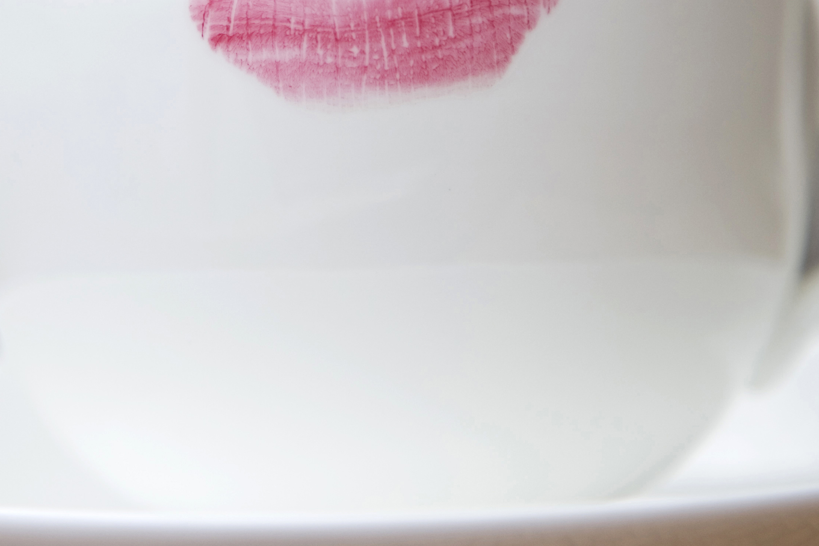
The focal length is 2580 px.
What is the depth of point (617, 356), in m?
0.253
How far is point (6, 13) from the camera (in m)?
0.259
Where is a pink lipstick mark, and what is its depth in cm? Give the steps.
Location: (381, 31)
Edges: (210, 46), (555, 4)
Size in the image = √((555 - 210)² + (46 - 4)²) = 348 px
Physical size ≈ 3.3 cm
Depth = focal length · physical size / size in the image = 2580 · 3.3 / 348 = 24.5 cm
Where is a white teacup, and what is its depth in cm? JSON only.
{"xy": [430, 188], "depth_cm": 24.5}
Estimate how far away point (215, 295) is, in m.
0.251
